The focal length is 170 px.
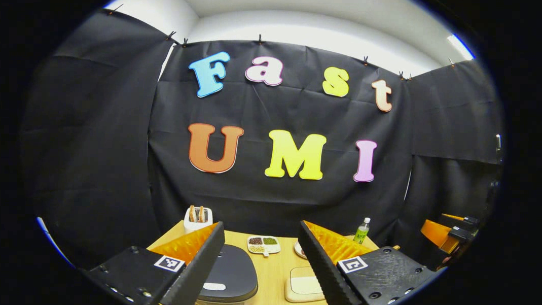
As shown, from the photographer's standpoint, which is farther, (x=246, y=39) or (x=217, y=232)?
(x=246, y=39)

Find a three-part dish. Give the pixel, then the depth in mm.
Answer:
(263, 244), 626 mm

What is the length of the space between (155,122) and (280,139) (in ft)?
2.509

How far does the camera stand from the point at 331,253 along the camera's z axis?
81 millimetres

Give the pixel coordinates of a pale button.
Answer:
[214,286]

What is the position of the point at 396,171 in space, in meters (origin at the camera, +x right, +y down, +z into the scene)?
(0.813, 0.135, 0.808)

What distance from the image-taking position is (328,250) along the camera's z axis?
0.086m

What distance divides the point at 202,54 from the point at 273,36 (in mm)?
514

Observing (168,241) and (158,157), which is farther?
(158,157)

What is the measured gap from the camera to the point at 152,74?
68.9cm

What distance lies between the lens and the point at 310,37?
89.7 cm

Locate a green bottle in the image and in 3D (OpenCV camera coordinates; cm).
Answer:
(361, 230), at (40.3, 38.7, 55.4)

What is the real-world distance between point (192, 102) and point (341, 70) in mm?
960

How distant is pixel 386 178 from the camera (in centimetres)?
82.2

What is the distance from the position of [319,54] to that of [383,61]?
0.627 metres

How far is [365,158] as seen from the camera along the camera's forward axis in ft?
2.812

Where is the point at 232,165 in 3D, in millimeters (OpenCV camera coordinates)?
(-208, 81, 855)

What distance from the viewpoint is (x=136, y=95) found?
616 millimetres

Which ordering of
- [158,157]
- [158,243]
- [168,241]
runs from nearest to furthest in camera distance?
[158,243] → [168,241] → [158,157]

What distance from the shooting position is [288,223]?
2.817ft
